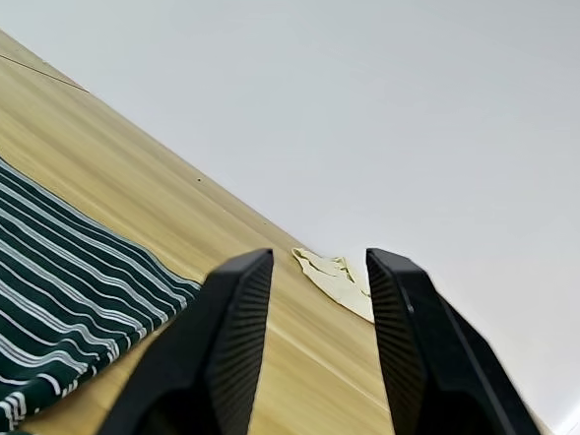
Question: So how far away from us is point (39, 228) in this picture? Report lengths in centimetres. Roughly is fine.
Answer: Approximately 25 cm.

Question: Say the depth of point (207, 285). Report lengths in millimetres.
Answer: Point (207, 285) sits about 68 mm away.

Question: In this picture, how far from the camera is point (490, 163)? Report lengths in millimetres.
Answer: Approximately 587 mm.

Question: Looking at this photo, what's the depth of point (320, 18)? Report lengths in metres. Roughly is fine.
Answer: Somewhere near 0.59 m.

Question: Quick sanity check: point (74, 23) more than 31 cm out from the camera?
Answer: Yep.

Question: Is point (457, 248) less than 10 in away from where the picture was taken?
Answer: Nope.

